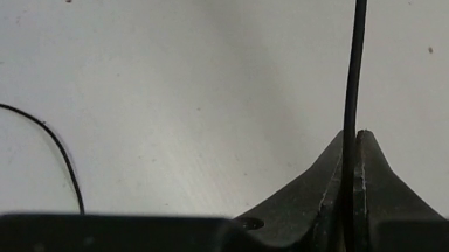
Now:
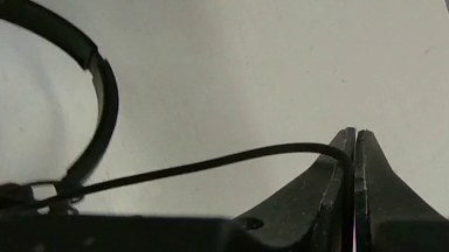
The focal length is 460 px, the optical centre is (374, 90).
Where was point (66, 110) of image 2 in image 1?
[150, 53]
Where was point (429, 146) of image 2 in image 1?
out of view
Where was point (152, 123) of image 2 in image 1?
[230, 58]
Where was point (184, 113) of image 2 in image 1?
[257, 47]
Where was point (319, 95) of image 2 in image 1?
[387, 19]
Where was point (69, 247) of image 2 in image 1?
on the gripper
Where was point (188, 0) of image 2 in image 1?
out of view
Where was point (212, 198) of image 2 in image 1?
[298, 126]
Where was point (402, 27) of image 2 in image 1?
out of view
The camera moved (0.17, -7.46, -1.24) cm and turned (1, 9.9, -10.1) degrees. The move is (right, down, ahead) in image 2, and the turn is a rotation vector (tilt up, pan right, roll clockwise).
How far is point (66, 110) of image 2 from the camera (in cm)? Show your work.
In image 1: (150, 53)
Lens distortion: too large to triangulate
Depth by eye ≈ 34.1 cm
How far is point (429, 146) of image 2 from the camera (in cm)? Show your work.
In image 1: out of view, so can't triangulate
Depth by eye ≈ 58.1 cm
